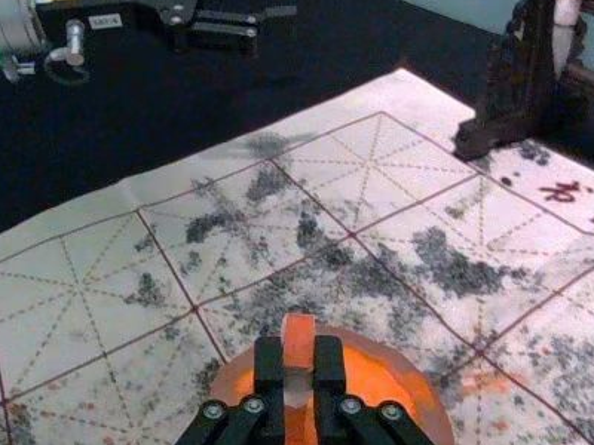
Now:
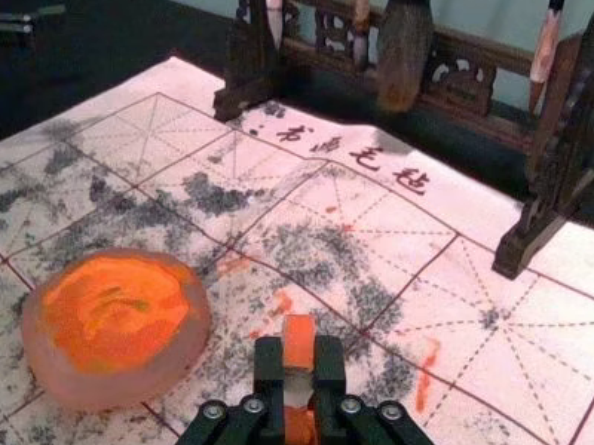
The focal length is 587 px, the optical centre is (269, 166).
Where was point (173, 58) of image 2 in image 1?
[401, 70]
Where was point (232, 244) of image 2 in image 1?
[483, 347]
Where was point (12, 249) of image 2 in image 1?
[204, 296]
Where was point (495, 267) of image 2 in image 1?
out of view
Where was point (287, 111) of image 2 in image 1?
[552, 158]
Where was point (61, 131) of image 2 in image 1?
[268, 147]
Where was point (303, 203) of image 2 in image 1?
[592, 308]
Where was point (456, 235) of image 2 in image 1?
out of view
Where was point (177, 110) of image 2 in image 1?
[405, 138]
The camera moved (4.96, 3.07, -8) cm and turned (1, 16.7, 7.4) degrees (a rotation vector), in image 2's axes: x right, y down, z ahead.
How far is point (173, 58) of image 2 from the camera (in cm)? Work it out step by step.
Match in image 1: (401, 70)
Lens distortion: small
Without the rotation = (401, 70) rotated by (-1, -16.7, -7.4) degrees = (216, 77)
Shift in x = 216 - 173 = 43 px
Pixels from centre = 216 - 269 = -53 px
Depth = (focal length · move right - pixels from centre · move ahead) / shift = (587 · 4.96 - (-53) · (-8)) / 43 = (2911.52 - 424) / 43 = 2487.52 / 43 = 57.8 cm
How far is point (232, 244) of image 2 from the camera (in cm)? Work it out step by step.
Match in image 1: (483, 347)
Lens distortion: small
Without the rotation = (483, 347) rotated by (-1, -16.7, -7.4) degrees = (325, 330)
Shift in x = 325 - 232 = 93 px
Pixels from centre = 325 - 269 = 56 px
Depth = (focal length · move right - pixels from centre · move ahead) / shift = (587 · 4.96 - 56 · (-8)) / 93 = (2911.52 - (-448)) / 93 = 3359.52 / 93 = 36.1 cm
